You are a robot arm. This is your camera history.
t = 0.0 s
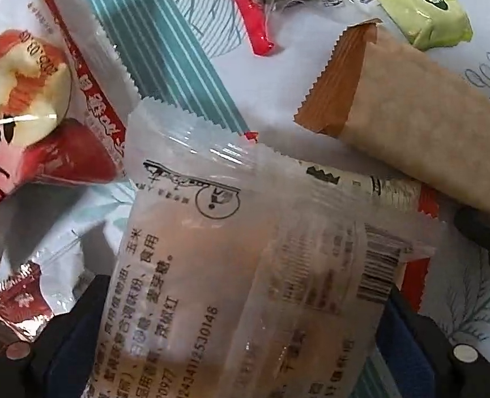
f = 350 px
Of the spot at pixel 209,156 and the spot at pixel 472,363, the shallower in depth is the spot at pixel 472,363.
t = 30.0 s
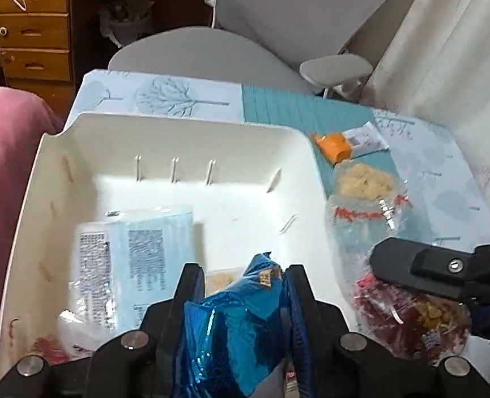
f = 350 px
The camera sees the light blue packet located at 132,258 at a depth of 276 mm.
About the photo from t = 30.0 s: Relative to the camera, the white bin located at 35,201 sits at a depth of 239 mm.
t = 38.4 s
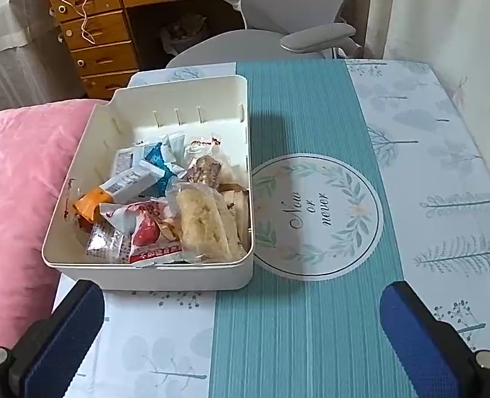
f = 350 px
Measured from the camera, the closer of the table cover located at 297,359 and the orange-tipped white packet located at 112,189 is the table cover.
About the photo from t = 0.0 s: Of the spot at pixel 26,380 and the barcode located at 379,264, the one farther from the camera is the barcode located at 379,264.
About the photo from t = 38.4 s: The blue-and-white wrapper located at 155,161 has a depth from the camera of 469 mm.
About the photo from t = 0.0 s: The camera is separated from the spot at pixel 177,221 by 90 mm.
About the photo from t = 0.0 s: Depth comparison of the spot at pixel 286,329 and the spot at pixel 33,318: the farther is the spot at pixel 33,318.
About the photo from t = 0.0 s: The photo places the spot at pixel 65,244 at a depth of 115 mm.
